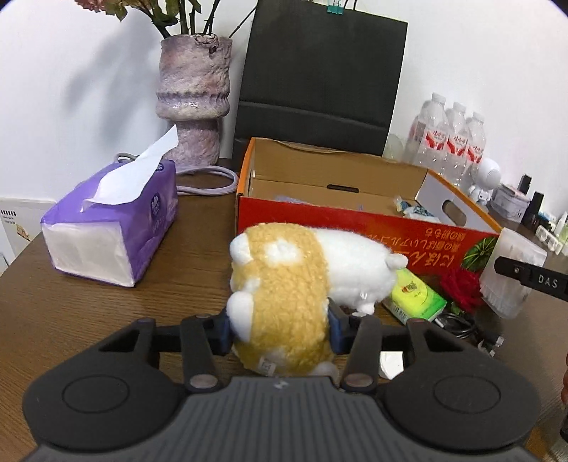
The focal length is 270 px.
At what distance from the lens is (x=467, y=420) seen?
3.6cm

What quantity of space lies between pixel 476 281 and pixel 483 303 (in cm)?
3.1

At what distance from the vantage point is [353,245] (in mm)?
167

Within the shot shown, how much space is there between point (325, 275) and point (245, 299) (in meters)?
0.049

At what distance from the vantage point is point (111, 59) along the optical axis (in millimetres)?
397

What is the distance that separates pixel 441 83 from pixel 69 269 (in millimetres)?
712

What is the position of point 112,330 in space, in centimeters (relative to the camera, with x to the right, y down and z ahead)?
(-12.9, 6.9, 16.3)

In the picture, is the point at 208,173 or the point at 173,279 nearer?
the point at 173,279

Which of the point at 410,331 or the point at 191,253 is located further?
the point at 191,253

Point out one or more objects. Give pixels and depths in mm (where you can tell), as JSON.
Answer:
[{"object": "green tissue packet", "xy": [415, 295], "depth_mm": 213}, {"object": "open red cardboard box", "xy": [355, 227]}, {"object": "purple tissue pack", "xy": [110, 227], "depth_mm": 166}, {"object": "black paper bag", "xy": [320, 82], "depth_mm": 366}]

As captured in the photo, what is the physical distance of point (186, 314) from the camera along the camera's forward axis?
0.191 m

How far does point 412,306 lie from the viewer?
7.96 inches

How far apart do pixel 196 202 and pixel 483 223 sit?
0.399 metres

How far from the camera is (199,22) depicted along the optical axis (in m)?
0.377

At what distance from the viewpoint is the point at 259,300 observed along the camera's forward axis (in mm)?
118

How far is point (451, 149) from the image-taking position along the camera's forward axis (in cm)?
46.6

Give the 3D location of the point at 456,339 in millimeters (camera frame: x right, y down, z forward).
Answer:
(61, 35, 73)

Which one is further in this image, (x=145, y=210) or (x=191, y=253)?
(x=191, y=253)
